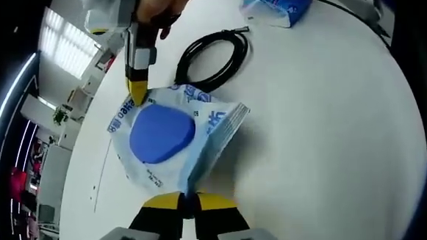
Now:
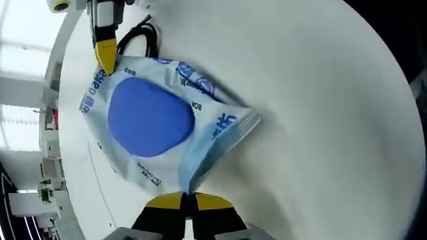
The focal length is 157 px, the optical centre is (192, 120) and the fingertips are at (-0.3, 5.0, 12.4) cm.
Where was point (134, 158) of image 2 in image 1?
[145, 166]
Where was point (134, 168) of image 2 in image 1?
[144, 174]
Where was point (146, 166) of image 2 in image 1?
[153, 171]
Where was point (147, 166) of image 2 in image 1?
[154, 171]
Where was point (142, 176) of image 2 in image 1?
[148, 180]
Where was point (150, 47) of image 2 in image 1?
[233, 60]
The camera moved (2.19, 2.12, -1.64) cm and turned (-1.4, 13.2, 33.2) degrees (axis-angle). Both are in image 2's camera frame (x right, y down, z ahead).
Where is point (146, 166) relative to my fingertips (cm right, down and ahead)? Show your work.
Same point in image 1: (153, 171)
Lens distortion: too large to triangulate
Depth by eye ≈ 14.5 cm
Right of the camera ≈ -4.6 cm
Down from the camera ≈ 4.5 cm
Offset = (right, down, depth) - fingertips = (-4.6, 4.5, 14.5) - (-0.3, 5.0, 12.4) = (-4.3, -0.5, 2.1) cm
If I closed now, would that point be between the fingertips? no
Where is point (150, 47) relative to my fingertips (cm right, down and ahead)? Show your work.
Same point in image 1: (233, 60)
Lens distortion: too large to triangulate
Depth by eye ≈ 21.5 cm
Right of the camera ≈ -6.5 cm
Down from the camera ≈ -11.2 cm
Offset = (right, down, depth) - fingertips = (-6.5, -11.2, 21.5) - (-0.3, 5.0, 12.4) = (-6.2, -16.2, 9.1) cm
If I closed now, would that point be between the fingertips? no
